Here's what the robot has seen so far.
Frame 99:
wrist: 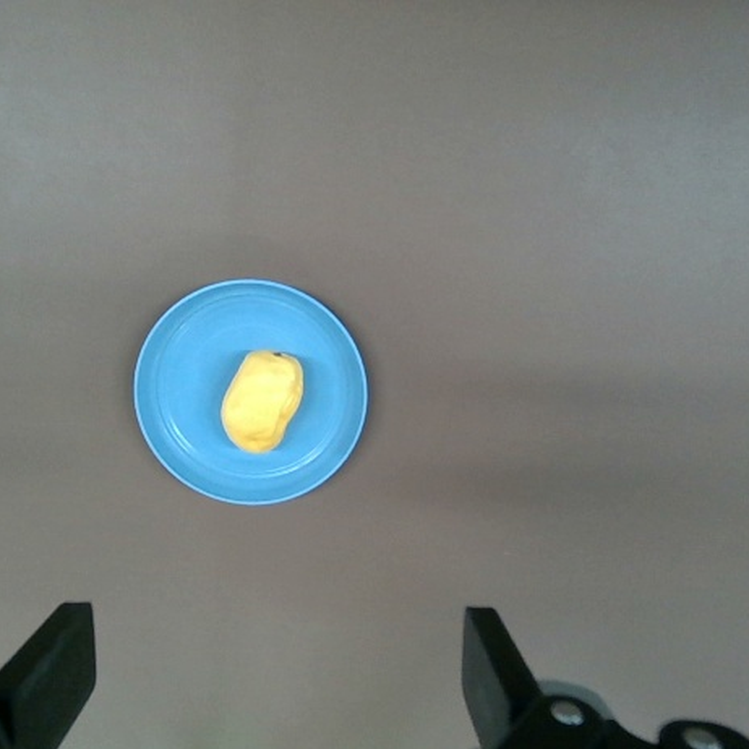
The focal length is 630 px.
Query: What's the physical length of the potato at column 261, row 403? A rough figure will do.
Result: 87 mm
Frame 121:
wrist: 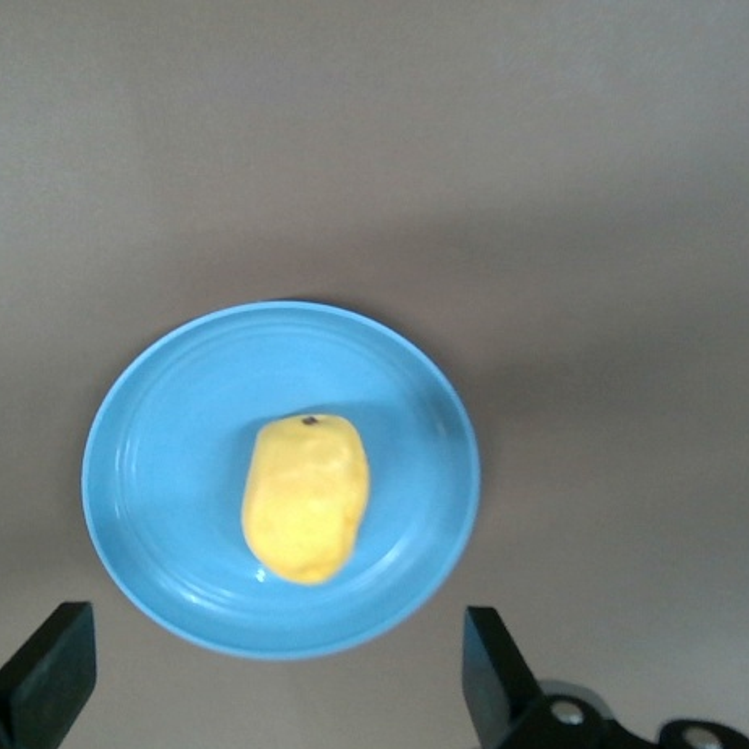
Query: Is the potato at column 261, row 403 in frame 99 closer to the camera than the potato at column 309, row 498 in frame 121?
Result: no
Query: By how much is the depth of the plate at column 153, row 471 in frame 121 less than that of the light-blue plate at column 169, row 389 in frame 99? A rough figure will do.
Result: 226 mm
